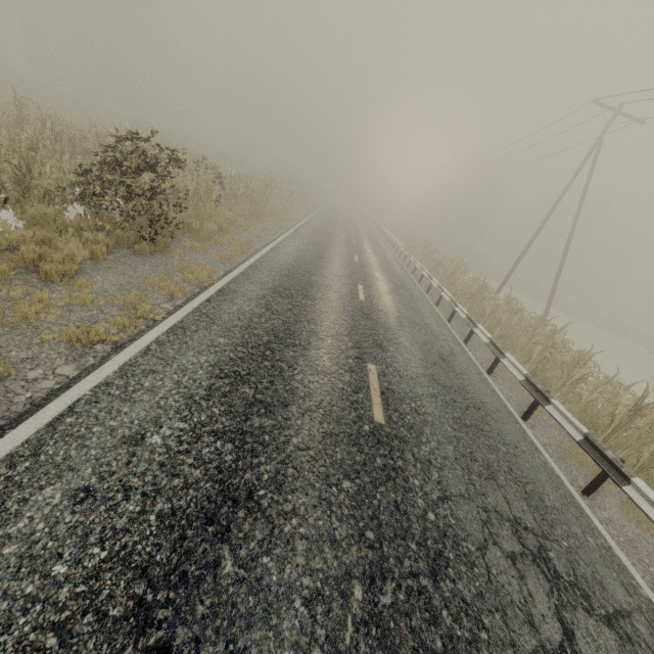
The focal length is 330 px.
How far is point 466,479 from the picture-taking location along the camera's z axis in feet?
14.8

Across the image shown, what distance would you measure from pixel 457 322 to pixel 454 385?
7.25 m

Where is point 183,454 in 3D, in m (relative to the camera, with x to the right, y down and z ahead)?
(-1.43, 1.27, 3.26)

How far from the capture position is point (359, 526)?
3230 millimetres

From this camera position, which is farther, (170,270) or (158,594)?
(170,270)

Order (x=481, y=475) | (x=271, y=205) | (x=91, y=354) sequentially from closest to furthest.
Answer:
(x=91, y=354) → (x=481, y=475) → (x=271, y=205)

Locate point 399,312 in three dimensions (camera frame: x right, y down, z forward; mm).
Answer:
(2363, -486, 10727)

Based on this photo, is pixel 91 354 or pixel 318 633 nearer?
pixel 318 633

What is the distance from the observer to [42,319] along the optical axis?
4.53 meters

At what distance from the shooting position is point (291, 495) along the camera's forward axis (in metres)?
3.27

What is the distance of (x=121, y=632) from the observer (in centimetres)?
202

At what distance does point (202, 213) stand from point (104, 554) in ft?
35.2

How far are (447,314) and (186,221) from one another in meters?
10.9

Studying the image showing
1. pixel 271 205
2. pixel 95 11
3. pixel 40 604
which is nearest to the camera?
pixel 40 604

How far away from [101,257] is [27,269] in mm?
1275

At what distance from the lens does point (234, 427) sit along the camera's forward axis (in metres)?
3.79

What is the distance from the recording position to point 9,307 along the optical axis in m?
4.52

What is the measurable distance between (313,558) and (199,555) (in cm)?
93

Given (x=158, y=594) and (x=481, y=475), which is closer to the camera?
(x=158, y=594)

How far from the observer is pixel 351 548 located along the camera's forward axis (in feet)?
9.86
